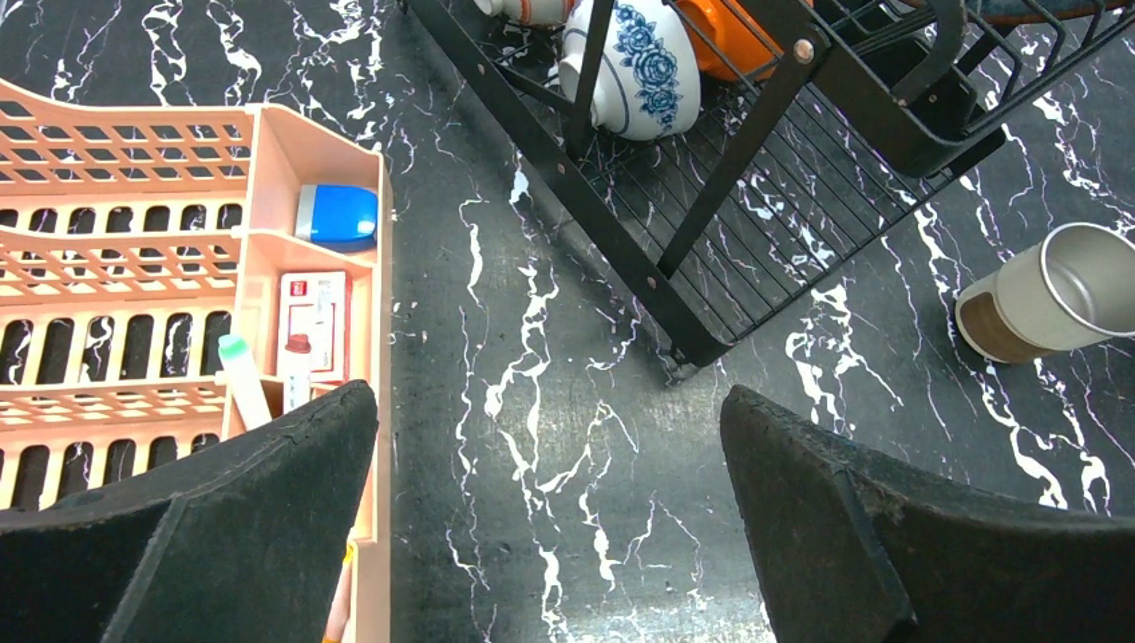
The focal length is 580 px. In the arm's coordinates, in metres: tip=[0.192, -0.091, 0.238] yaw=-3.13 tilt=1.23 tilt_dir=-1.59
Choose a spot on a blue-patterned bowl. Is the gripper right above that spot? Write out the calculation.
Blue-patterned bowl: pixel (648, 86)
Spot straight below the gripper: (516, 481)
Gap right in the image ≈ 0.072 m
Gap up in the image ≈ 0.230 m
Image right, in the arm's axes = (cos(yaw), sin(yaw)) = (cos(-3.13), sin(-3.13)) = (-1.000, -0.012)
Image up, in the arm's axes = (-sin(yaw), cos(yaw)) = (0.012, -1.000)
Move = gap right * image right + gap up * image up = 0.072 * (-1.000, -0.012) + 0.230 * (0.012, -1.000) = (-0.069, -0.231) m
New position = tip + move = (0.192, -0.091) + (-0.069, -0.231) = (0.123, -0.322) m
Length of the move = sqrt((-0.069)^2 + (-0.231)^2) = 0.241 m
Lined up (within 0.02 m)? 0.241 >= 0.02, so no
